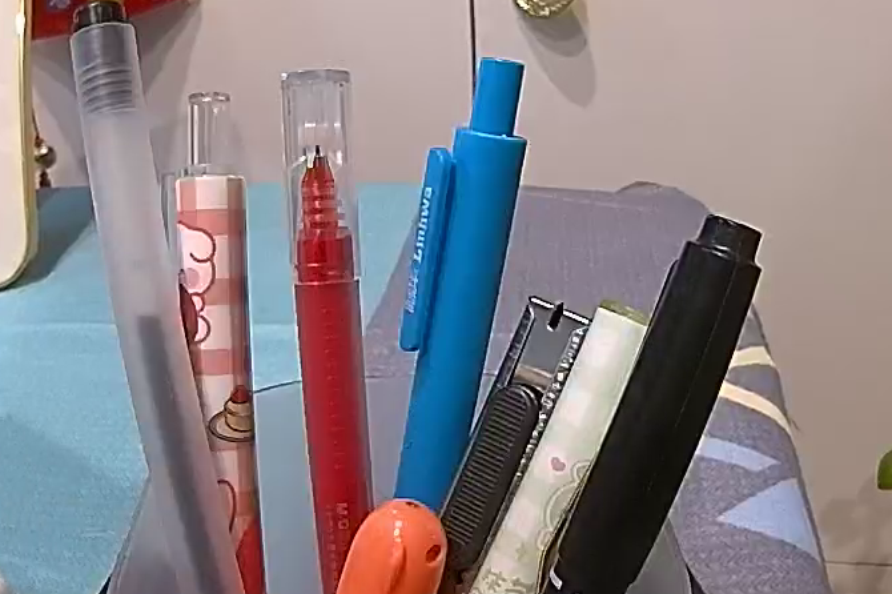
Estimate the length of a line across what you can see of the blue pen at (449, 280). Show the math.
Actual span ≈ 1.2 cm
Opposite edges: (410, 273), (498, 289)
Apparent span = √((498 - 410)² + (289 - 273)²) = 89 px
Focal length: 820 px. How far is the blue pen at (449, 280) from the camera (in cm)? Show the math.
Depth = focal length · actual span / apparent span = 820 · 1.2 / 89 = 11.1 cm
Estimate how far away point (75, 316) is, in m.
0.36
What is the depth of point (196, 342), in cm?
10.8
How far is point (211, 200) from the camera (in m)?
0.11
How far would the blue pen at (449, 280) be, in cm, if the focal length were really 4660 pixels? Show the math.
Depth = focal length · actual span / apparent span = 4660 · 1.2 / 89 = 62.8 cm
